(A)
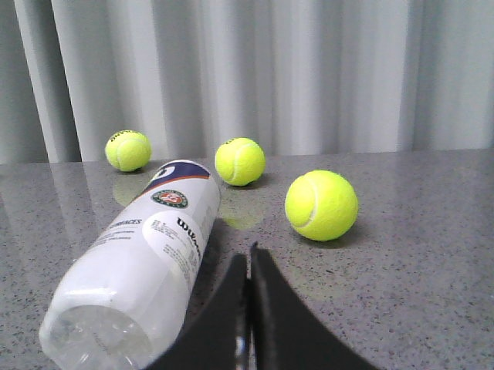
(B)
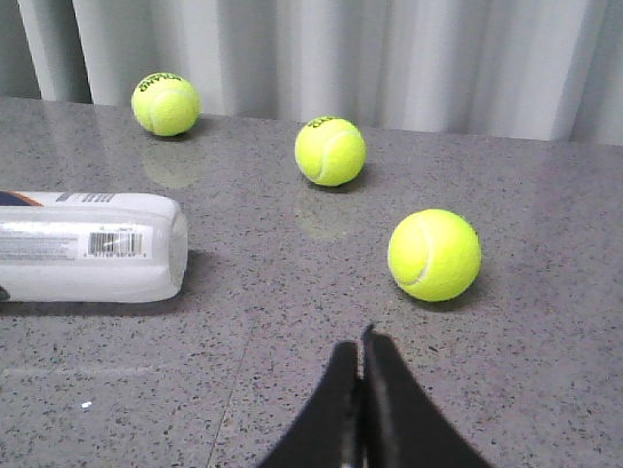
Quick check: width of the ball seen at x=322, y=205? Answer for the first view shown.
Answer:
Approximately 6.5 centimeters
